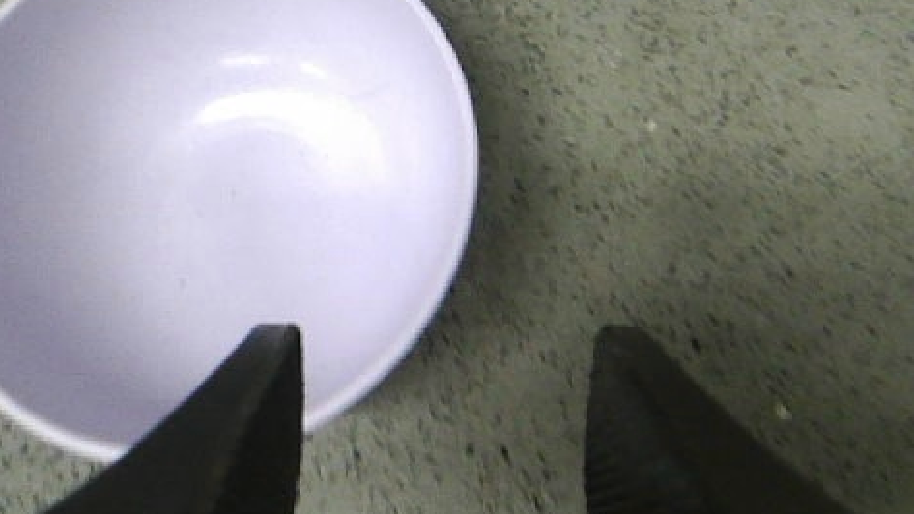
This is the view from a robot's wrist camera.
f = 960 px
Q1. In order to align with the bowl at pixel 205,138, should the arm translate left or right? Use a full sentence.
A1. In the photo, the bowl at pixel 205,138 is found to the left of the gripper.

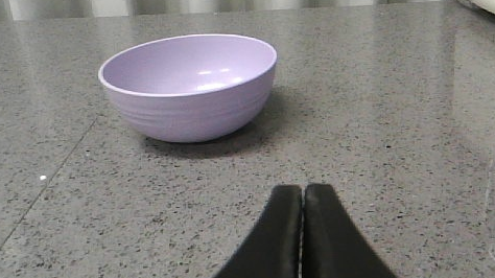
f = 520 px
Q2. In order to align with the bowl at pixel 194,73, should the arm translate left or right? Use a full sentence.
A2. In the photo, the bowl at pixel 194,73 is found to the left of the gripper.

